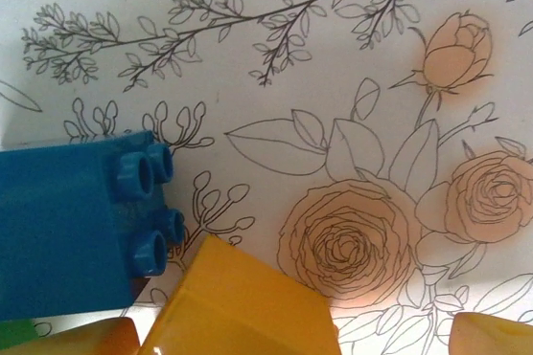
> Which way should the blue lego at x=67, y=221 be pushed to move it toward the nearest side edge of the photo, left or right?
left
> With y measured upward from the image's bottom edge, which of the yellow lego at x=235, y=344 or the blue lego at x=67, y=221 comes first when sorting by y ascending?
the yellow lego
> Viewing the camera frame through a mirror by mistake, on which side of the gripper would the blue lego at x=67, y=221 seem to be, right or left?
right
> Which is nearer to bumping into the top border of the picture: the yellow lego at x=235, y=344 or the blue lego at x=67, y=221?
the blue lego
